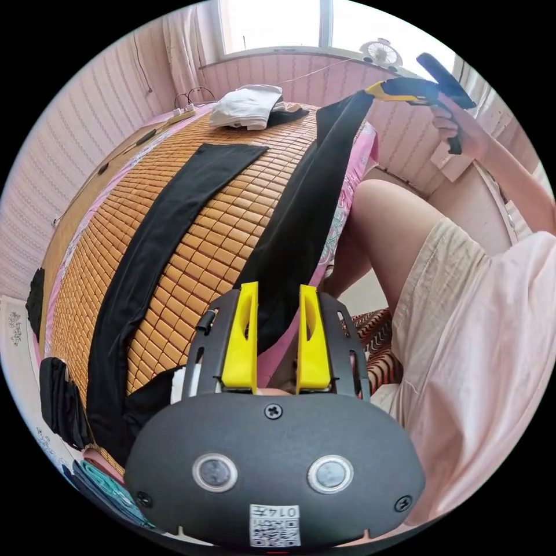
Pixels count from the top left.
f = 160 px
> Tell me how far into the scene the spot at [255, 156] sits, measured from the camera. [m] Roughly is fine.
0.39
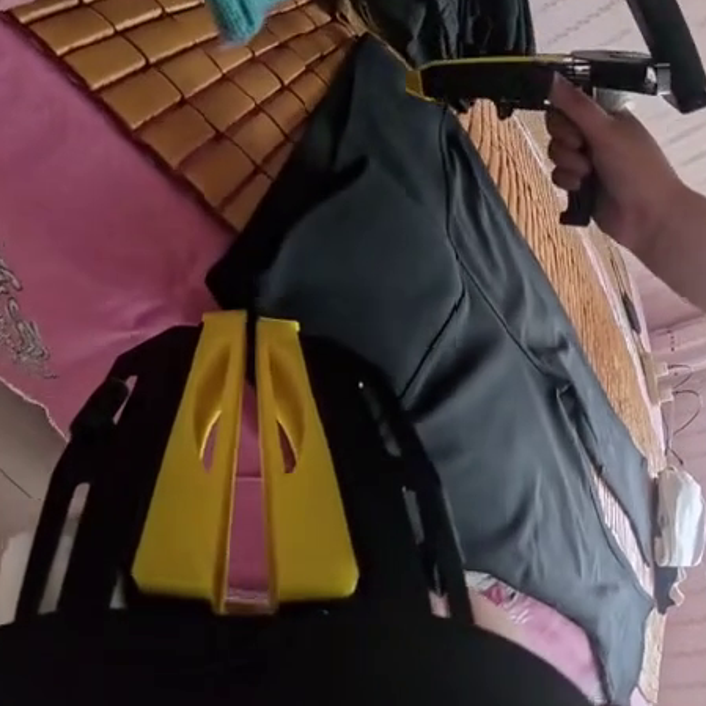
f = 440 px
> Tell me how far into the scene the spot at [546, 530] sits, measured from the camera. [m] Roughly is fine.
0.37
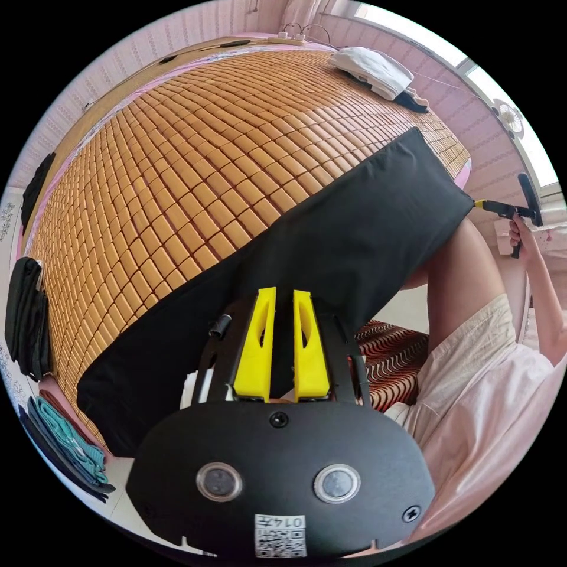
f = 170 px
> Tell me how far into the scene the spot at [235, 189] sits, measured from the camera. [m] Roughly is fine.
0.21
